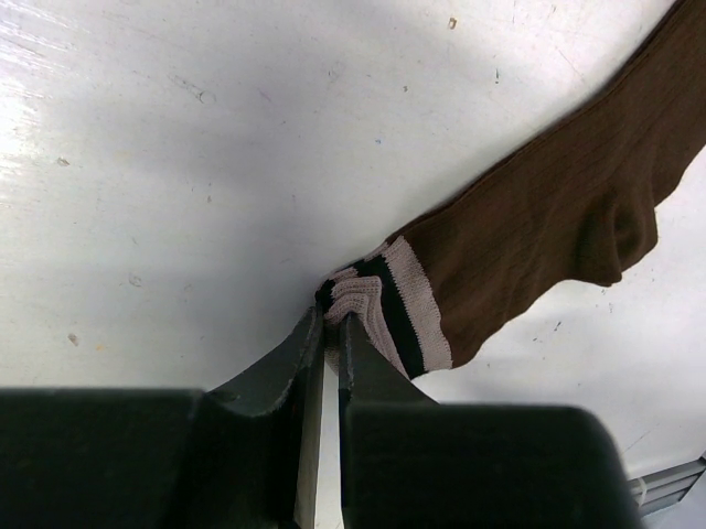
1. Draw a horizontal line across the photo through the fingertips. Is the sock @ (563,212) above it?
yes
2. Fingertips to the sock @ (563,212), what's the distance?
around 107 mm
